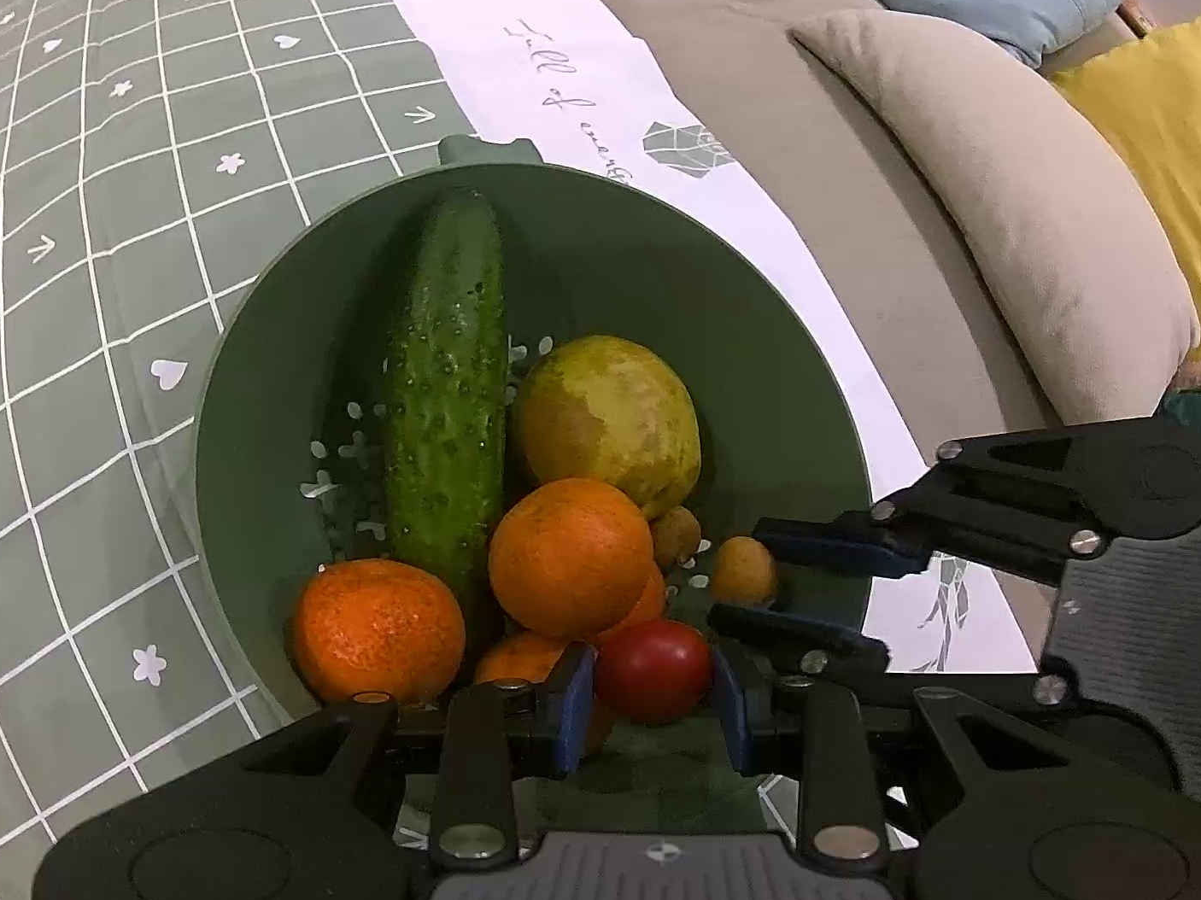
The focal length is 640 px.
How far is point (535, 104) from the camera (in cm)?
29.2
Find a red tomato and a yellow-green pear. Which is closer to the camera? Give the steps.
Red tomato: pixel (653, 668), depth: about 14.1 cm
Yellow-green pear: pixel (611, 421), depth: about 19.1 cm
Depths: 14.1 < 19.1
Closer: red tomato
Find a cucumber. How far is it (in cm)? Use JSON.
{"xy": [449, 395], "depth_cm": 16.5}
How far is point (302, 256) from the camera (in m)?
0.141
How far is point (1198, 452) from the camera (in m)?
0.120
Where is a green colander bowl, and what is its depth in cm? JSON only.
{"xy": [333, 294], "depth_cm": 16.2}
